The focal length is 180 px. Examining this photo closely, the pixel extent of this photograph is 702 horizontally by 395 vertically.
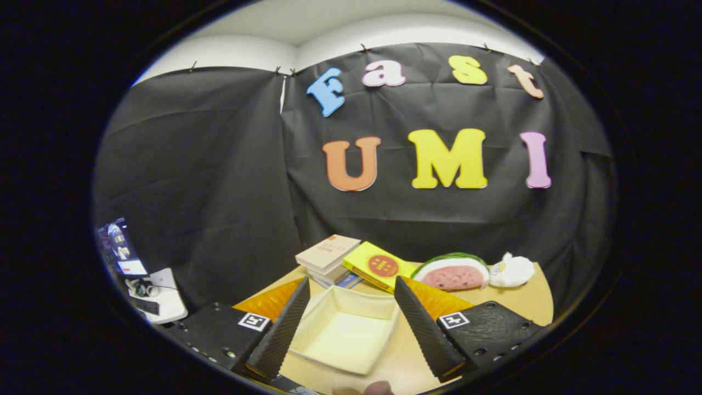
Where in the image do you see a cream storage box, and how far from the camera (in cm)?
(345,329), 36.4 cm

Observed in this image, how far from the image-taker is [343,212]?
969mm

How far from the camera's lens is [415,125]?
29.05 inches

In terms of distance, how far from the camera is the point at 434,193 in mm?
759

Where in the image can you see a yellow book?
(378, 267)

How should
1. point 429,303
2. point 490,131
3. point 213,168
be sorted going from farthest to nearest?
point 213,168 > point 490,131 > point 429,303

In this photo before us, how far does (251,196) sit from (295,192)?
0.28 m

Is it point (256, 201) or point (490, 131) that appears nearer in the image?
point (490, 131)

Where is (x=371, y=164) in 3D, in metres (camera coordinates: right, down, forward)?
(0.075, -0.206, 0.871)

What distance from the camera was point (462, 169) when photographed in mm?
683

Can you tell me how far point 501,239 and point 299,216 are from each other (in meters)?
1.16

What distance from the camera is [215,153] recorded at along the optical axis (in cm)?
67.9

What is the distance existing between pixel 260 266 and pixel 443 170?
3.702ft

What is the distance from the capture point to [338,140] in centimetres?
92.6

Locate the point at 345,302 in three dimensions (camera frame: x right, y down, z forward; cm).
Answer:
(-2.8, 31.3, 40.2)

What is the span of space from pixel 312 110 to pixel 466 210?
1098 mm

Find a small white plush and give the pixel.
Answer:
(513, 270)

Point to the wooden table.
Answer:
[521,307]

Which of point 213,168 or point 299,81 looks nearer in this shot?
point 213,168

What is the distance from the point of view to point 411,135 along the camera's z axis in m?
0.76

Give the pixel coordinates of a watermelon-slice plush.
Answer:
(454, 272)

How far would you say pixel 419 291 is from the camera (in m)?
0.11

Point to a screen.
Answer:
(122, 247)
